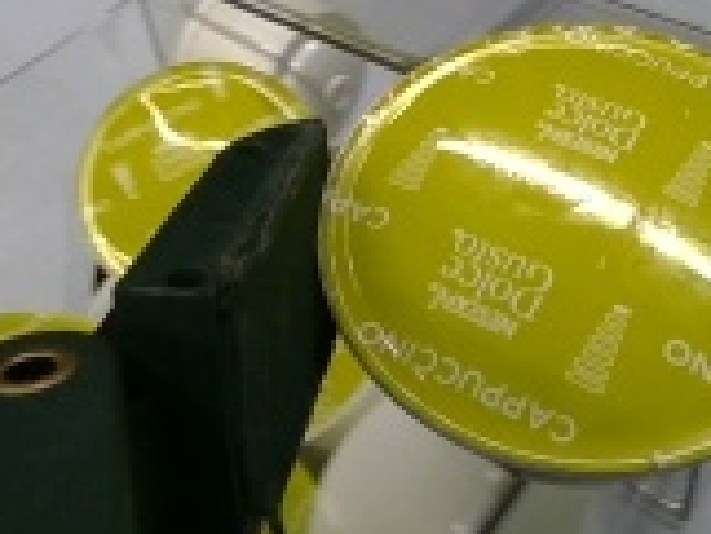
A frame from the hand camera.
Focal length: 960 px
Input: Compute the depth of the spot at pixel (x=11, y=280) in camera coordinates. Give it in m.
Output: Its depth is about 0.23 metres.
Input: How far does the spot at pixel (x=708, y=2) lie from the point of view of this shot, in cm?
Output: Depth: 34 centimetres.
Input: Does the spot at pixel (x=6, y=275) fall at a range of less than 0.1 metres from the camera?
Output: no
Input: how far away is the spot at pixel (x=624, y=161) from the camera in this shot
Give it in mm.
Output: Somewhere near 87 millimetres.
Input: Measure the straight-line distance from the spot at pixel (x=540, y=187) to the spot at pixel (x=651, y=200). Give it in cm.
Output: It's about 1 centimetre.
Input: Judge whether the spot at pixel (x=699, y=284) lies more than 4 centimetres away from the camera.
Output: yes
